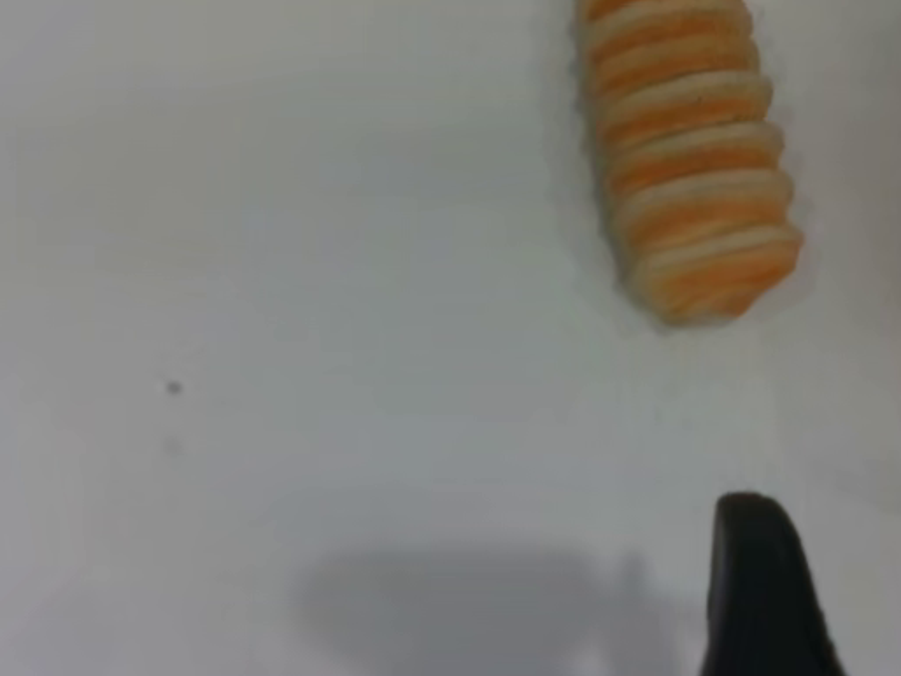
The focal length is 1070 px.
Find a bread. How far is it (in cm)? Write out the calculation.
Position in the image: (696, 190)
Opposite edges: (594, 134), (769, 104)
Apparent size = √((769 - 594)² + (134 - 104)²) = 178 px
True size ≈ 6.1 cm
Depth = focal length · true size / apparent size = 1070 · 6.1 / 178 = 36.7 cm
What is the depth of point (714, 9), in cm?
37.5
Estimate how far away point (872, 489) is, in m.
0.369
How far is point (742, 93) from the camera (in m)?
0.365
